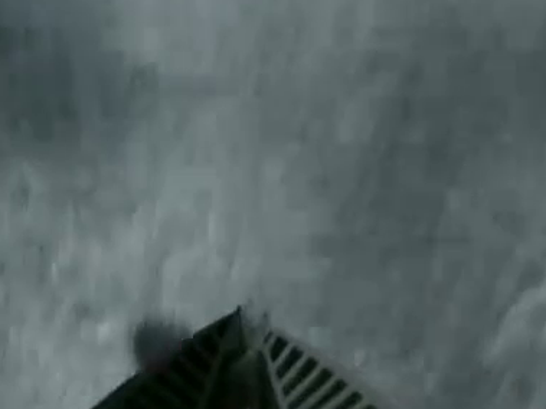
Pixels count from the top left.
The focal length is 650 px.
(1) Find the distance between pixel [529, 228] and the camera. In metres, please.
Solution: 0.225
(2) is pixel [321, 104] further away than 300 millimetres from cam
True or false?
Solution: false
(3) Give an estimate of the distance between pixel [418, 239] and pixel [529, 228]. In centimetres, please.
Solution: 4.0
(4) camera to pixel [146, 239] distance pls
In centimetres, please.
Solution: 20.7
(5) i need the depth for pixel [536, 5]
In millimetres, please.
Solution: 242
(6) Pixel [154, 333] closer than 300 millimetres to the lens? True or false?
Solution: true
